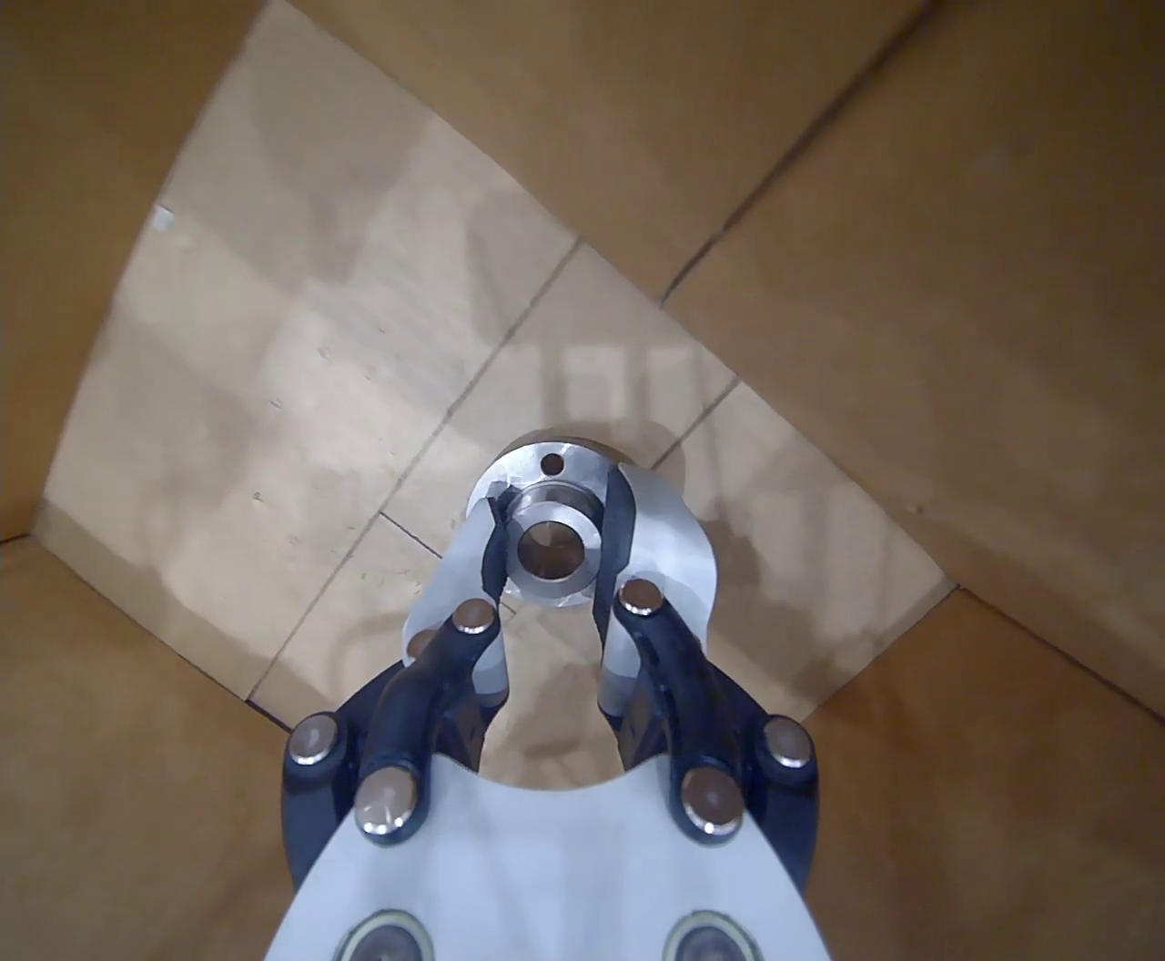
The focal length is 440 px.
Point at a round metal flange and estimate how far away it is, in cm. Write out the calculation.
Pixel: (550, 544)
Opposite edges: (518, 596), (557, 438)
Size in the image = sqrt((557 - 518)^2 + (596 - 438)^2) = 163 px
Physical size: about 4.7 cm
Distance from the camera = focal length * physical size / size in the image = 440 * 4.7 / 163 = 12.7 cm
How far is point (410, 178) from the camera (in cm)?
12.6
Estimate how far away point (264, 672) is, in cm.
17.5
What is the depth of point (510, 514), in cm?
12.3
